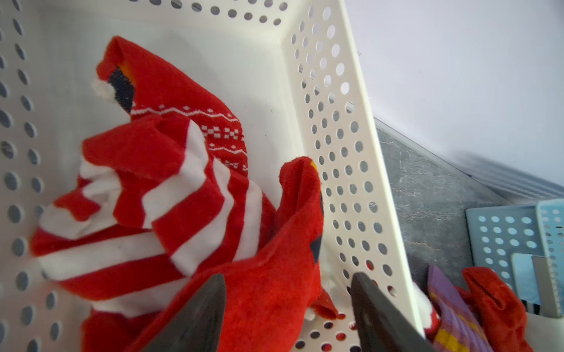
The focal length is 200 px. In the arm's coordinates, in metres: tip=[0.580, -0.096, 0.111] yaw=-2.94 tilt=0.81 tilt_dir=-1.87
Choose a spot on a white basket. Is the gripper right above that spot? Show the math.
White basket: pixel (269, 61)
Going straight down, the gripper lands at: (270, 276)
Offset right in the image ≈ 0.019 m
Offset up in the image ≈ 0.179 m
Image right, in the arm's axes = (cos(yaw), sin(yaw)) = (cos(-2.94), sin(-2.94)) = (-0.980, -0.200)
Image up, in the arm's axes = (-sin(yaw), cos(yaw)) = (0.200, -0.980)
Move = offset right × image right + offset up × image up = 0.019 × (-0.980, -0.200) + 0.179 × (0.200, -0.980) = (0.017, -0.179) m
Target = tip + move = (0.580, -0.096) + (0.017, -0.179) = (0.597, -0.275) m
Distance to move = √(0.017² + (-0.179)²) = 0.180 m
Lined up (within 0.02 m)? 0.180 ≥ 0.02, so no
